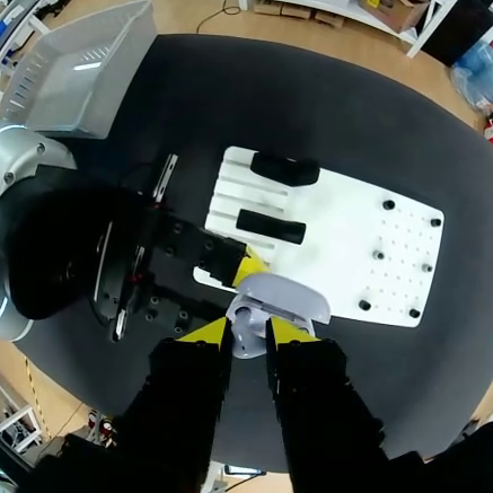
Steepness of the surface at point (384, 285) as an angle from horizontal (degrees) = 0°
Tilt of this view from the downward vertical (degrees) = 5°
